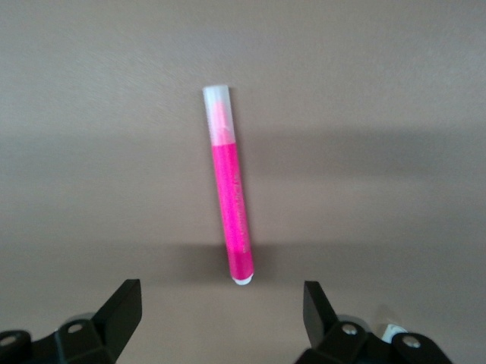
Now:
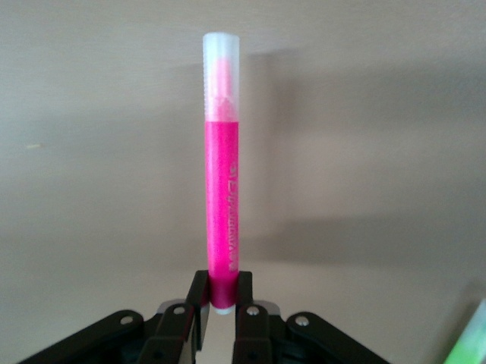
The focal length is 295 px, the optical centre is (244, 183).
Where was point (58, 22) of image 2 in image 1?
[21, 38]
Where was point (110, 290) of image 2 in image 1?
[34, 311]
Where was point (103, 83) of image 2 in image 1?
[59, 100]
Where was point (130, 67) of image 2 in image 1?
[88, 89]
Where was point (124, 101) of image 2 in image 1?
[77, 119]
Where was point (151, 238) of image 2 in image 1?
[88, 255]
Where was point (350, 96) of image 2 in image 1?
[283, 138]
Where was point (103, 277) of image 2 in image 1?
[28, 296]
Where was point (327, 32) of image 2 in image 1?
[267, 83]
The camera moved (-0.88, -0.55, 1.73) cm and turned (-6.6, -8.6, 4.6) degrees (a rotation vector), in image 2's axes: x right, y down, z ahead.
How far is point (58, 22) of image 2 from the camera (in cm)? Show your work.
Match in image 1: (21, 38)
Lens distortion: small
Without the rotation = (21, 38) rotated by (6.6, 8.6, -4.6) degrees = (62, 27)
Parallax in y = 27 - 22 = 5 px, too small to triangulate
Depth by eye ≈ 17.5 cm
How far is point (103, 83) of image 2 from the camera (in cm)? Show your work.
Match in image 1: (59, 100)
Lens distortion: small
Without the rotation = (59, 100) rotated by (6.6, 8.6, -4.6) degrees = (104, 83)
Parallax in x = 104 - 103 = 1 px, too small to triangulate
Depth by eye ≈ 18.3 cm
